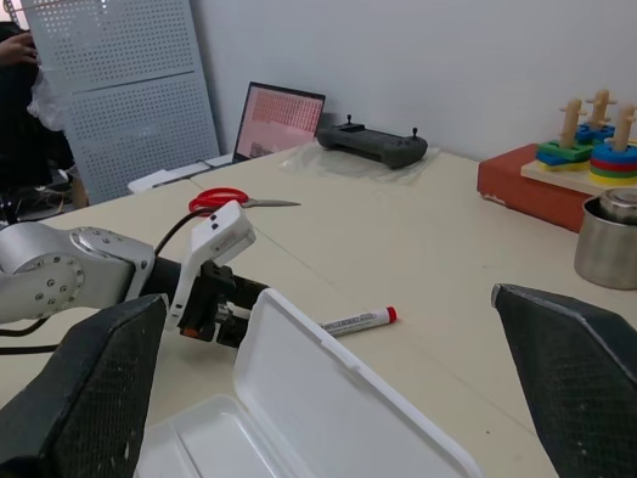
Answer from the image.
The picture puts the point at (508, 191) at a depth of 62.8cm.
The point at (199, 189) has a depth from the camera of 78.8cm.
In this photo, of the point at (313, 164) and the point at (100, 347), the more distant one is the point at (313, 164).
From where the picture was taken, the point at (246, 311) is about 41.4cm away.
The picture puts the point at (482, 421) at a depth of 33.8cm.
